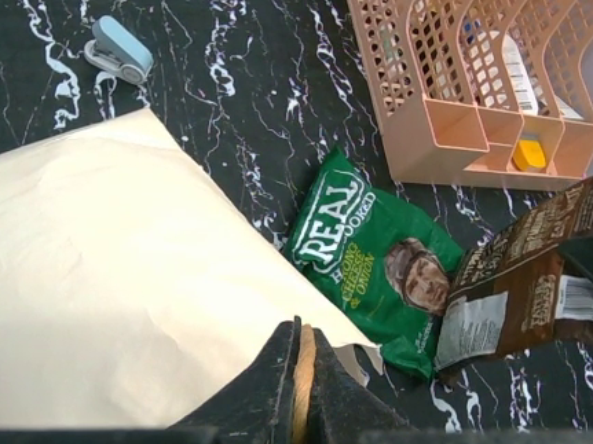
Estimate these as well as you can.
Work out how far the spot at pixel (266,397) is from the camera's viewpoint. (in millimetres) 90 mm
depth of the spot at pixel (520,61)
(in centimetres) 79.6 cm
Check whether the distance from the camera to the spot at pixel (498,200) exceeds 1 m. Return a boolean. false
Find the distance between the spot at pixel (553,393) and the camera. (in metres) 0.657 m
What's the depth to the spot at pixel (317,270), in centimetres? 52.7 cm
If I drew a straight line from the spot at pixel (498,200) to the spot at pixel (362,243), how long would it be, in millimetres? 278 mm
